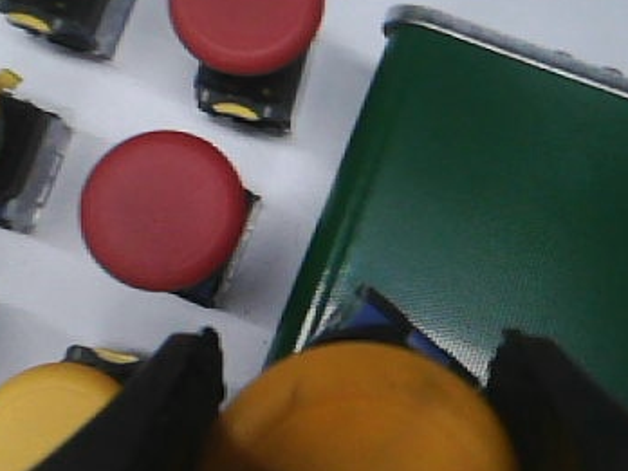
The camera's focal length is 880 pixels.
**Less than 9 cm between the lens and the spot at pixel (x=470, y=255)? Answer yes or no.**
no

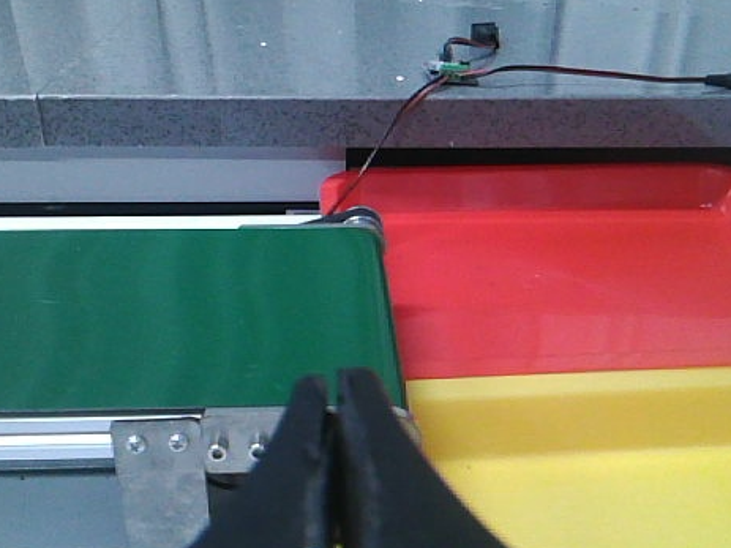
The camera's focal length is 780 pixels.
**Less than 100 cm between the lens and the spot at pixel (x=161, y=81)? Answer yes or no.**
yes

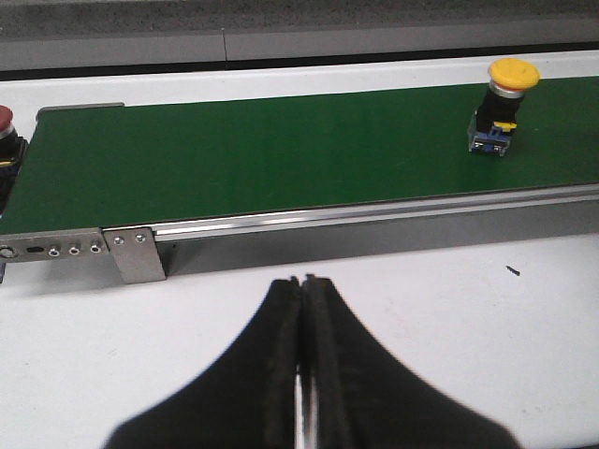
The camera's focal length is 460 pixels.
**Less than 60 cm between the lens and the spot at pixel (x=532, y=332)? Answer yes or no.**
yes

